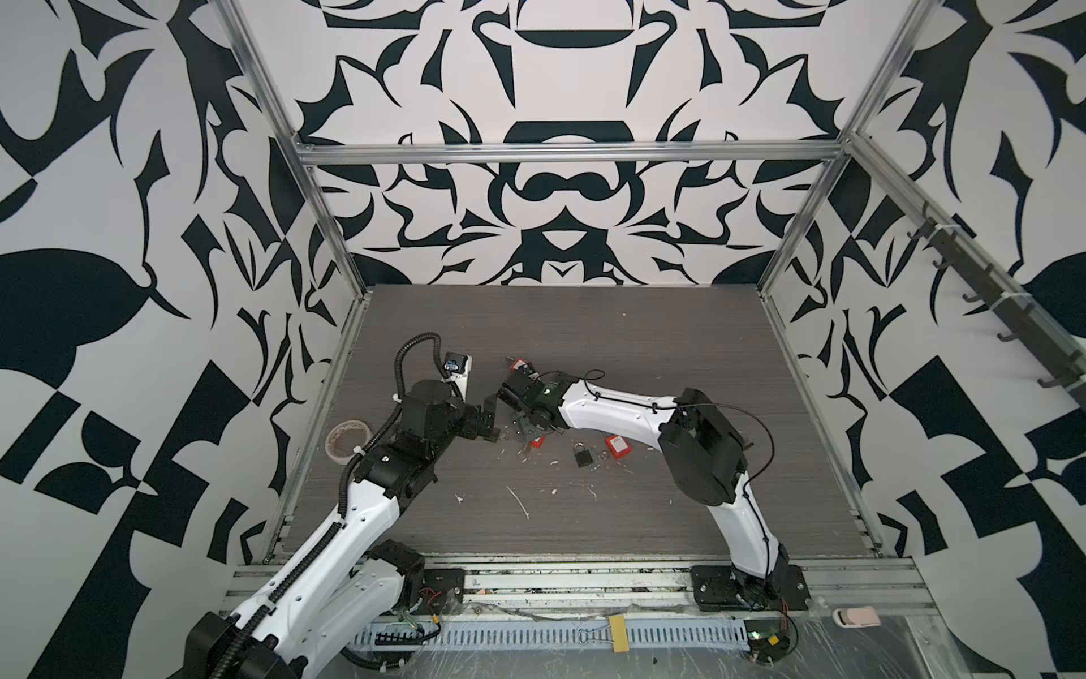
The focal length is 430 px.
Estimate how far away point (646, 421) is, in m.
0.560
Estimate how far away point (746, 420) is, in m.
0.531
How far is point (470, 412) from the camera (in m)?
0.709
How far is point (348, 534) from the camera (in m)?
0.484
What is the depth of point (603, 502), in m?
0.861
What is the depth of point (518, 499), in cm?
86.2
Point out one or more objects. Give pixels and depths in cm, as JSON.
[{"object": "aluminium base rail", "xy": [671, 602], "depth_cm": 74.3}]
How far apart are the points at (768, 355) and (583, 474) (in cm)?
59.7
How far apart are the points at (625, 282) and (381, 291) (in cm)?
72.0
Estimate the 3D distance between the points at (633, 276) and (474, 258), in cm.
47.0
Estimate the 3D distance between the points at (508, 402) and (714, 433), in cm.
35.0
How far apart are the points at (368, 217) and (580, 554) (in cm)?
93.5
